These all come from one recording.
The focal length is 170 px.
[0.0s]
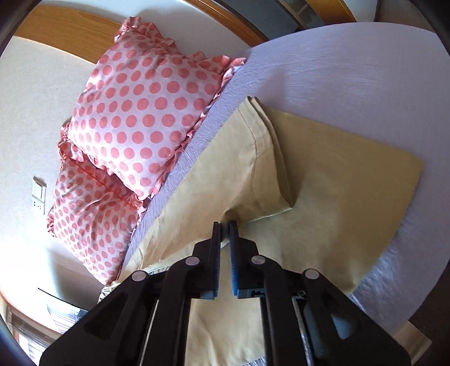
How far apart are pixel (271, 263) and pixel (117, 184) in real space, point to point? The real-world distance between pixel (271, 263) and pixel (117, 184) is approximately 23.9 inches.
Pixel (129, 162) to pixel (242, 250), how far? Pixel (242, 250) lies at a distance from pixel (129, 162) of about 14.6 inches.
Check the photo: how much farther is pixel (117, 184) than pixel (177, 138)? Relative to the camera, pixel (117, 184) is deeper than pixel (177, 138) by 6.4 inches.
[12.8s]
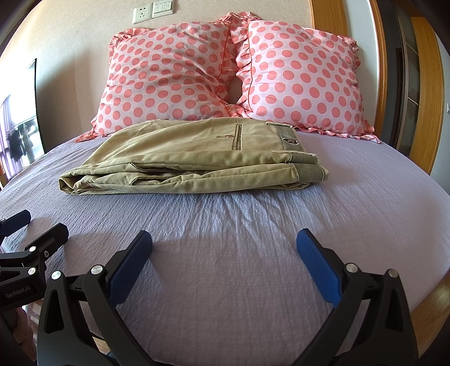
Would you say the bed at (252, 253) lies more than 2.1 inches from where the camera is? Yes
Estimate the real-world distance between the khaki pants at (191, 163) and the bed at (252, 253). The direct distance between the khaki pants at (191, 163) and the bed at (252, 253) works out to 3.7 inches.
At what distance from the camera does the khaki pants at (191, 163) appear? The distance between the lens and the khaki pants at (191, 163) is 6.0 inches.
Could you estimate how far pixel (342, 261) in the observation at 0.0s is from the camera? Pixel (342, 261) in the observation at 0.0s is at a depth of 2.8 inches.
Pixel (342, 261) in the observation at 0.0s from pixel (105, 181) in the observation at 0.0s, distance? Pixel (342, 261) in the observation at 0.0s and pixel (105, 181) in the observation at 0.0s are 25.1 inches apart.
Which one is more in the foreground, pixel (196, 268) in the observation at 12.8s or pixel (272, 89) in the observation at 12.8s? When pixel (196, 268) in the observation at 12.8s and pixel (272, 89) in the observation at 12.8s are compared by distance to the camera, the closer is pixel (196, 268) in the observation at 12.8s.
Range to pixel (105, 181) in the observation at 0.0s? As far as I can tell, pixel (105, 181) in the observation at 0.0s is 19.5 inches from the camera.
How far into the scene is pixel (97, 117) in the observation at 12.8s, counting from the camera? From the lens, pixel (97, 117) in the observation at 12.8s is about 16.0 inches away.
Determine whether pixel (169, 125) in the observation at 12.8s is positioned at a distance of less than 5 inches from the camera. No
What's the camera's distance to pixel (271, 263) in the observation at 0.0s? As far as I can tell, pixel (271, 263) in the observation at 0.0s is 2.9 inches from the camera.
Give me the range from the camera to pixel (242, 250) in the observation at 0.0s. Pixel (242, 250) in the observation at 0.0s sits 3.6 inches from the camera.
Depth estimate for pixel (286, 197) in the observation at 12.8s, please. Pixel (286, 197) in the observation at 12.8s is at a depth of 6.2 inches.
